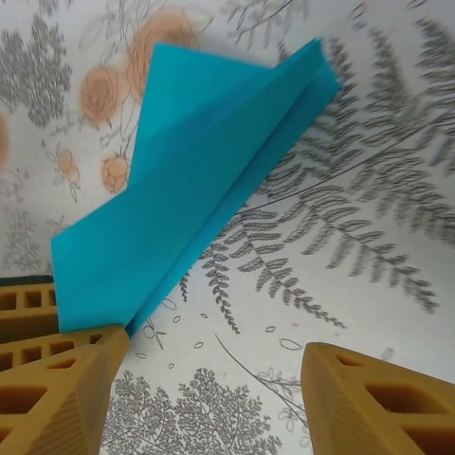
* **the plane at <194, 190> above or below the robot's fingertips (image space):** Above.
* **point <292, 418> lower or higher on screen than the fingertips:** Lower.
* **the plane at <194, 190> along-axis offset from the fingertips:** 5 centimetres.
